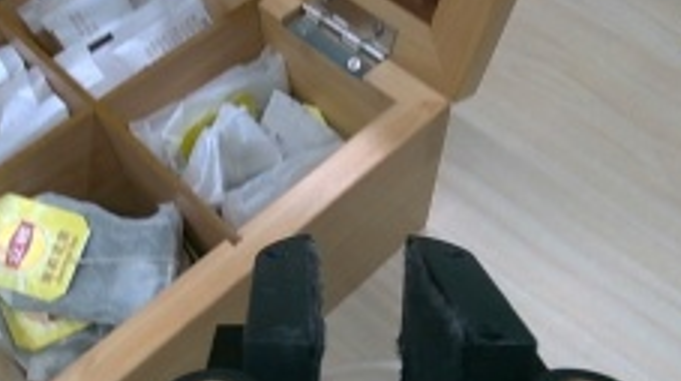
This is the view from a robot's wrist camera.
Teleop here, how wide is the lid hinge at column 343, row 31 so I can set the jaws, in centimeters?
1.9 centimeters
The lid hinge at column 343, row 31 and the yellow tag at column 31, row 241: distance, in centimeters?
12.2 centimeters
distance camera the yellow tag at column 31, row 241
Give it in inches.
7.8 inches
